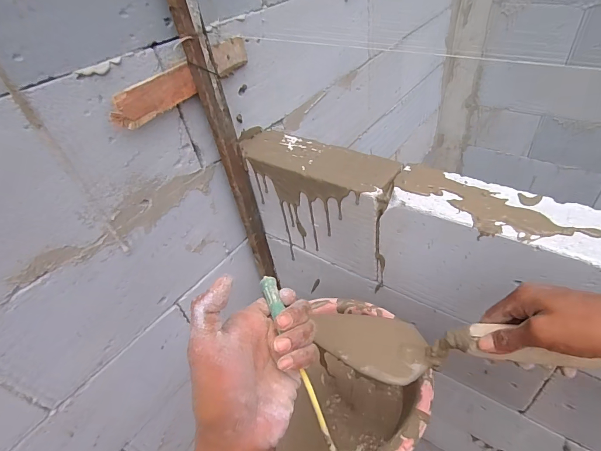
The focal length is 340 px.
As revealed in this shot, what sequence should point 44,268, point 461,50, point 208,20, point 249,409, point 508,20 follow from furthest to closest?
point 461,50
point 508,20
point 208,20
point 44,268
point 249,409

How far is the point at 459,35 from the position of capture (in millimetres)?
1386

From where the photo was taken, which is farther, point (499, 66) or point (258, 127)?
point (499, 66)

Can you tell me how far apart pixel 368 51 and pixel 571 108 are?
96.8 cm

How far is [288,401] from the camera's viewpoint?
0.28 metres

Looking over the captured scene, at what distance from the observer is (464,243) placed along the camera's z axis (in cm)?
44.3

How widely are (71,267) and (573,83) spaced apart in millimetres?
1683

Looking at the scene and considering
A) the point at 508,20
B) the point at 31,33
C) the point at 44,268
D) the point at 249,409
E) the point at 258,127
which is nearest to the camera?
the point at 249,409

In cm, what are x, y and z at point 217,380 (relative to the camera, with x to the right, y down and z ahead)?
(-5.7, 10.7, 24.4)

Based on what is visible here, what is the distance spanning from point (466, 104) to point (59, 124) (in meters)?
1.59

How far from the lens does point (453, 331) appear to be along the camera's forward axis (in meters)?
0.35

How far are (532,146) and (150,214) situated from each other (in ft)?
5.22

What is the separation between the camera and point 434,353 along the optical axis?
0.37 metres

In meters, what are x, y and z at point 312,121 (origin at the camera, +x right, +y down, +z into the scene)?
(0.032, -0.249, 0.819)

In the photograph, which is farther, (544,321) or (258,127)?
(258,127)

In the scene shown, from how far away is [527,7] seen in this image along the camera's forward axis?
3.965 feet

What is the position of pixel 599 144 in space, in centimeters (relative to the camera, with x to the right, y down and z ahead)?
(120.9, -32.6, 128.8)

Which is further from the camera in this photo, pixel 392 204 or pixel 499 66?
pixel 499 66

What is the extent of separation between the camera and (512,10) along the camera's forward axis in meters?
1.23

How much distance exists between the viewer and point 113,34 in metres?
0.45

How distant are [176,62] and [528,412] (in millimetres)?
829

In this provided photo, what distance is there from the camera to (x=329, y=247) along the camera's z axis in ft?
2.13
